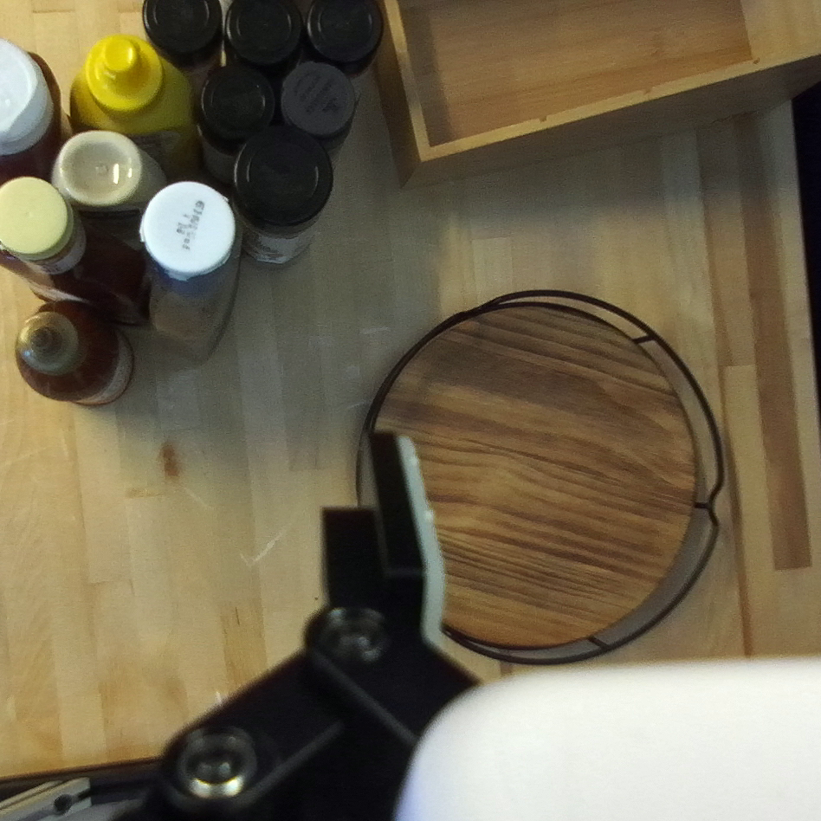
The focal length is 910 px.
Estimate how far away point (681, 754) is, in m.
0.07
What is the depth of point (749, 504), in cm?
64.7
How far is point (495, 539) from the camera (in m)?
0.60
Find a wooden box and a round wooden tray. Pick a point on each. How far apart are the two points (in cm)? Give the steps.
Wooden box: at (520, 79), depth: about 62.3 cm
Round wooden tray: at (532, 401), depth: about 60.7 cm
Gap across the image: about 22.1 cm
Depth gap = 62.3 - 60.7 = 1.6 cm
Straight-line distance = sqrt(gap across the image^2 + depth gap^2) = sqrt(22.1^2 + 1.6^2) = 22.2 cm
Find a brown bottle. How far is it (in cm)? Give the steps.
Position in the image: (75, 362)
Opposite edges: (60, 400), (90, 310)
Span in the image = sqrt((90 - 60)^2 + (400 - 310)^2) = 95 px
Actual span: about 5.1 cm
Depth = focal length * actual span / span in the image = 910 * 5.1 / 95 = 48.9 cm
